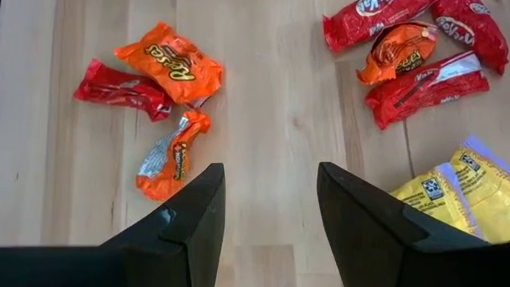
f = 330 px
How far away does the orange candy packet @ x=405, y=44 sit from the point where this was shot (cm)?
around 23.5 cm

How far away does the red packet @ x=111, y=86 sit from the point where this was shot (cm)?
around 26.7 cm

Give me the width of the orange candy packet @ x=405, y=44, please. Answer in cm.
around 3.3 cm

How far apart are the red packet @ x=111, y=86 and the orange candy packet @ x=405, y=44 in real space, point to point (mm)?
around 229 mm

